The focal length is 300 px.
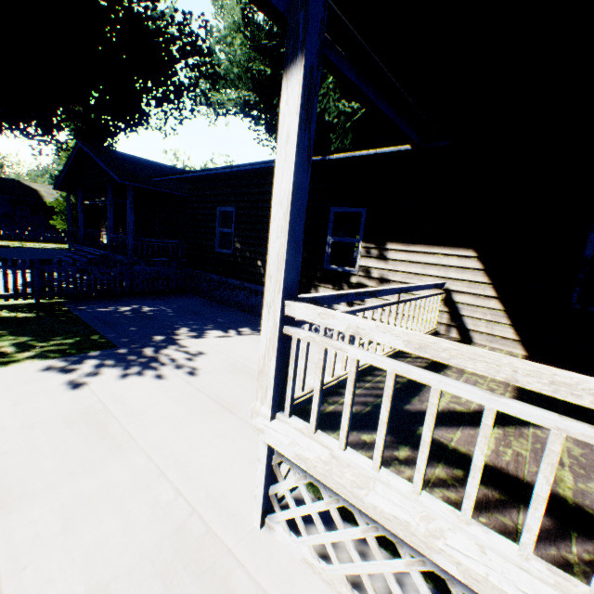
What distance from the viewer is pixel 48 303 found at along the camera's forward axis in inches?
352

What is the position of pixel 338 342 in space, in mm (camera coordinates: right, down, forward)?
(290, 322, 2082)

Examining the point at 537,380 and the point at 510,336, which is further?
the point at 510,336

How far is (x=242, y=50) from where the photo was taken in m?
34.6

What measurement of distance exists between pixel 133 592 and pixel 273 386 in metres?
1.68

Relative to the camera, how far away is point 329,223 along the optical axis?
307 inches

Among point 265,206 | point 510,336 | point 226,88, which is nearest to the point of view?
point 510,336

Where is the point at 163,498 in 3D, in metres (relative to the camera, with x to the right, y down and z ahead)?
(-1.27, 1.93, 2.84)

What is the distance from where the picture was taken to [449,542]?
60.8 inches

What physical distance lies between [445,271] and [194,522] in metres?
5.84

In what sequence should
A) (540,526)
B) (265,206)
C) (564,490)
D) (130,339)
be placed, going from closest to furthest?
(540,526)
(564,490)
(130,339)
(265,206)

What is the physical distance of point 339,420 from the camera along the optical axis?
8.80 ft

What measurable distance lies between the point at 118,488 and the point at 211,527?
104cm

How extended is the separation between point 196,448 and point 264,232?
7.02 metres

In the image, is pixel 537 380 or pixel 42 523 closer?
pixel 537 380

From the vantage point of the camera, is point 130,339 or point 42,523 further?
point 130,339

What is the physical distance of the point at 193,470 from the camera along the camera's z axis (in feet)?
10.6

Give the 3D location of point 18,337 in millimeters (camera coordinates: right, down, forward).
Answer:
(-5865, 849, 6246)

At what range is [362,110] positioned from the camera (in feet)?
95.0

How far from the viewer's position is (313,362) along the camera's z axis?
655cm

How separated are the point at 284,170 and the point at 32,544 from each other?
348 cm

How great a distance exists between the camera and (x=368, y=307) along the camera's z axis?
11.8ft

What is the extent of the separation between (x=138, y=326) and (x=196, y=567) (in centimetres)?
656
